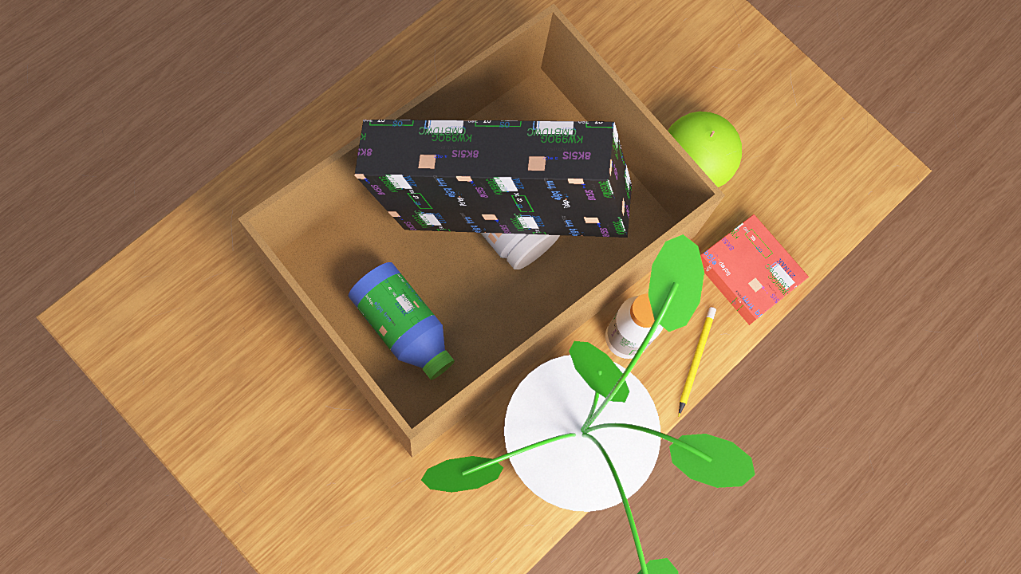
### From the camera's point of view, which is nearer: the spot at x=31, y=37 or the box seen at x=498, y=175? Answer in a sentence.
Of the spot at x=31, y=37 and the box seen at x=498, y=175, the lower depth value goes to the box seen at x=498, y=175.

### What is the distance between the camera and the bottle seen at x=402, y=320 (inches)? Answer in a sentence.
Seen from the camera, the bottle seen at x=402, y=320 lies at a depth of 40.0 inches.

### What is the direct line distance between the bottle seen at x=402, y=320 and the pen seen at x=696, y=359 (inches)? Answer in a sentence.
The bottle seen at x=402, y=320 and the pen seen at x=696, y=359 sit about 12.0 inches from each other.

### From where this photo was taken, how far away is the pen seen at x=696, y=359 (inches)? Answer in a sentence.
Looking through the camera, the pen seen at x=696, y=359 is about 42.6 inches away.

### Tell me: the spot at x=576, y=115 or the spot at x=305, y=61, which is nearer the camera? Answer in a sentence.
From the camera's viewpoint, the closer of the spot at x=576, y=115 and the spot at x=305, y=61 is the spot at x=576, y=115.

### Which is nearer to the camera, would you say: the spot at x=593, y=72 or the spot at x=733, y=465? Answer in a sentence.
Measured from the camera, the closer of the spot at x=593, y=72 and the spot at x=733, y=465 is the spot at x=733, y=465.

